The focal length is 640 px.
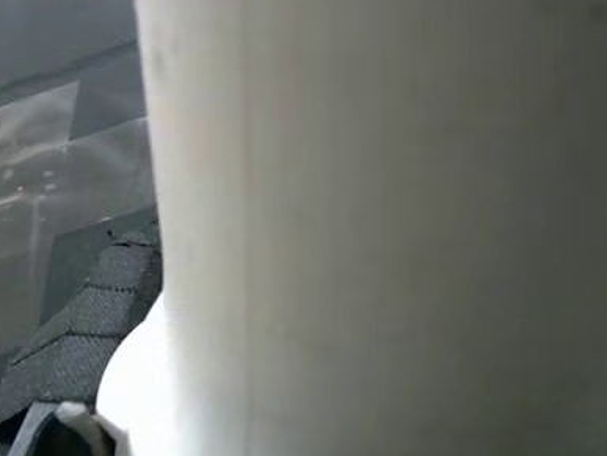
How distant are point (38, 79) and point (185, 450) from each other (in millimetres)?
312

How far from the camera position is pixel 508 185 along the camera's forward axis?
44 millimetres

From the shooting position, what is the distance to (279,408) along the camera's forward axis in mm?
59

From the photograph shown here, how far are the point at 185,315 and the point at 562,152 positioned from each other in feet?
0.122

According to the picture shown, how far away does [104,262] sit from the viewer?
3.31 inches

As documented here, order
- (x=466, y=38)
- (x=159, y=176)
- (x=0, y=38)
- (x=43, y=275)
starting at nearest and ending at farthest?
(x=466, y=38)
(x=159, y=176)
(x=43, y=275)
(x=0, y=38)

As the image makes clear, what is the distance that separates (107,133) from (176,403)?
0.233 metres

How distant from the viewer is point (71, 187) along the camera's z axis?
0.259 metres

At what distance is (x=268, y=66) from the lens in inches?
1.70

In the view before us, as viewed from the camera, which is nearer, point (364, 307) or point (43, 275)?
point (364, 307)

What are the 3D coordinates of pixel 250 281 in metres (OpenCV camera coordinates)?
(-0.004, 0.004, 0.053)

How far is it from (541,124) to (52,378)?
0.182 ft

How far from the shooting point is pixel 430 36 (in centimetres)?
3.9

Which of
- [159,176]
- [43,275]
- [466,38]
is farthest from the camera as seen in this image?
[43,275]

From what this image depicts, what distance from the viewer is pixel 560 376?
54mm

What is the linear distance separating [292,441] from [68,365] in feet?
0.087

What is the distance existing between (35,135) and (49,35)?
102mm

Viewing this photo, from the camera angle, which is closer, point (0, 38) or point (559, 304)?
point (559, 304)

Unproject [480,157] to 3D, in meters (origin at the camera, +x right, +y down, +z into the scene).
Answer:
(0.012, -0.005, 0.043)

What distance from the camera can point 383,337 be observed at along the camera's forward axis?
0.051 m

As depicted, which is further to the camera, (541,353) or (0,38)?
(0,38)

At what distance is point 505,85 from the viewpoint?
40 mm

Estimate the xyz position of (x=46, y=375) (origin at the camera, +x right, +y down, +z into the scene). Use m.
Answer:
(-0.028, 0.016, 0.069)
